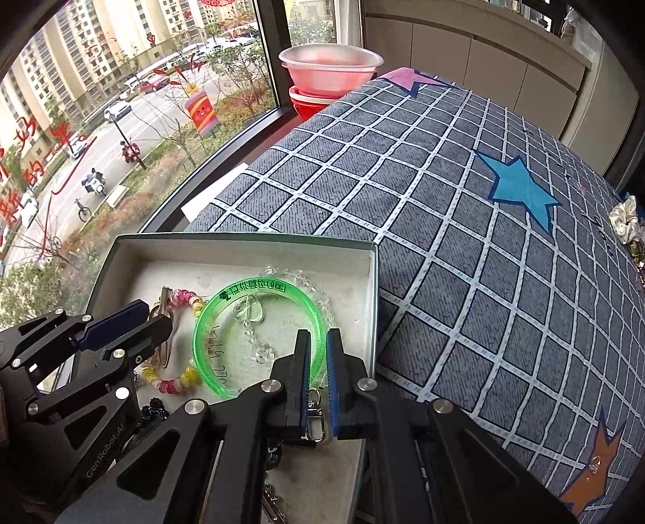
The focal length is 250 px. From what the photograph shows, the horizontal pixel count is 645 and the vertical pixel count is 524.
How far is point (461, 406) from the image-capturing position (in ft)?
0.381

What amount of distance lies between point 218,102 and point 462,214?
0.944 metres

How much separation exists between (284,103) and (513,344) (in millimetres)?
1246

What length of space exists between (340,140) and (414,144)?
0.080 meters

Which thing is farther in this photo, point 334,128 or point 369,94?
point 369,94

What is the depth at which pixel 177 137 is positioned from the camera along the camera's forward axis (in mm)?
670

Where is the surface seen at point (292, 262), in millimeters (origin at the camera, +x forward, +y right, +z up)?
(153, -15, 8)

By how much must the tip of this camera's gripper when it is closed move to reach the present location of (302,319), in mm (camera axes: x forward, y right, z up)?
(19, -9, 10)

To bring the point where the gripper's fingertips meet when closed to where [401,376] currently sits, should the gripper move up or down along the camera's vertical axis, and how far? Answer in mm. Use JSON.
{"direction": "down", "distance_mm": 22}

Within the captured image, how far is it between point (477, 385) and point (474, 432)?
0.094 m

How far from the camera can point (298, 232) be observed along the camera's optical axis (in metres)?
0.181

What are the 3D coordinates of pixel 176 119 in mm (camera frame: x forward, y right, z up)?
(622, -474, 529)

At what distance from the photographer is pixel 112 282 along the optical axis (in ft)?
0.512

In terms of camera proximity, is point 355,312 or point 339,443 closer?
point 339,443

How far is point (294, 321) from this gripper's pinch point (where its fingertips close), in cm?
2.4

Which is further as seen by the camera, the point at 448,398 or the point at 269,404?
the point at 448,398

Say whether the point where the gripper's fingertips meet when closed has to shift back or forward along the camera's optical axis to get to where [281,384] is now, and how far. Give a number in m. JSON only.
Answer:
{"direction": "back", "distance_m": 0.051}

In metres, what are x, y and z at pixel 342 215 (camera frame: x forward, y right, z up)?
(0.186, 0.021, 0.046)

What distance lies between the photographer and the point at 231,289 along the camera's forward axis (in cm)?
14.6

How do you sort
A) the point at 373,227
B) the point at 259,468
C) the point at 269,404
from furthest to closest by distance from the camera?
the point at 373,227, the point at 269,404, the point at 259,468

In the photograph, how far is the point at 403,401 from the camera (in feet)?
0.227

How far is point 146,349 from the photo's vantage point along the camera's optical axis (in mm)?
111

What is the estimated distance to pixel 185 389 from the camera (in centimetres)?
13.0

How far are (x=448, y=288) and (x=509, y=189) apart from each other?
154 millimetres

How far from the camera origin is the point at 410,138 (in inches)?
8.97

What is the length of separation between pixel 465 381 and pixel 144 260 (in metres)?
0.258

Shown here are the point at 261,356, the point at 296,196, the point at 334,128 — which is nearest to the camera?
the point at 261,356
